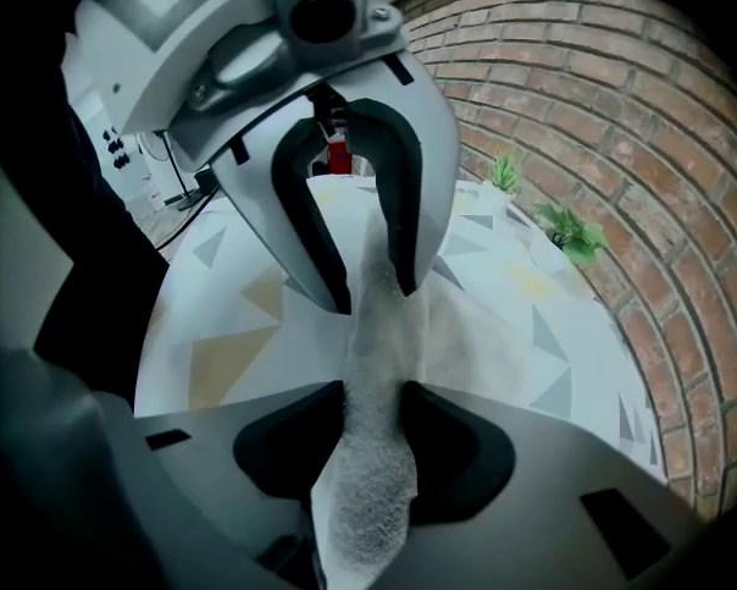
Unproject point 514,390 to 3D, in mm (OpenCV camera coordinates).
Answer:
(118, 78, 115)

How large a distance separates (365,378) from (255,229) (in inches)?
3.77

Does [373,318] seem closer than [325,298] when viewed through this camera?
No

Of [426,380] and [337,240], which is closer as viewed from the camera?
[426,380]

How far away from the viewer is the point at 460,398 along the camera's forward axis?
120 mm

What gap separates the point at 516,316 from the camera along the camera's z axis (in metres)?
0.157

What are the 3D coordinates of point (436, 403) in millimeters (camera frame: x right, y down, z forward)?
(29, 48, 71)

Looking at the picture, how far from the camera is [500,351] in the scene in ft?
0.445

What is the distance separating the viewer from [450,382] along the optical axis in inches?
4.71

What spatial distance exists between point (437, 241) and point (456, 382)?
0.104 m

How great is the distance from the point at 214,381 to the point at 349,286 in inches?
5.38

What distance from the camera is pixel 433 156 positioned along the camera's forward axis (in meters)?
0.062

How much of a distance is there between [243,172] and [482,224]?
1.022 ft

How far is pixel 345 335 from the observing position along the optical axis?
0.140m

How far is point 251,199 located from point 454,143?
0.086m

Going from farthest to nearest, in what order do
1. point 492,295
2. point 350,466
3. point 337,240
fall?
point 337,240
point 492,295
point 350,466

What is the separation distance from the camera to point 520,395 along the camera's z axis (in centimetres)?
11.3

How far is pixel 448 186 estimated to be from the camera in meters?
0.069

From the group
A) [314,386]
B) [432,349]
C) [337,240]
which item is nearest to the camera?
[314,386]

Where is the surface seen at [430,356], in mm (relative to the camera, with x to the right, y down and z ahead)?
(47, 47, 132)

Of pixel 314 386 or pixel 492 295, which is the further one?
pixel 492 295

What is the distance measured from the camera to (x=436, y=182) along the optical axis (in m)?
0.068

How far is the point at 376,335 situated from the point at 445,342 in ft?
0.212
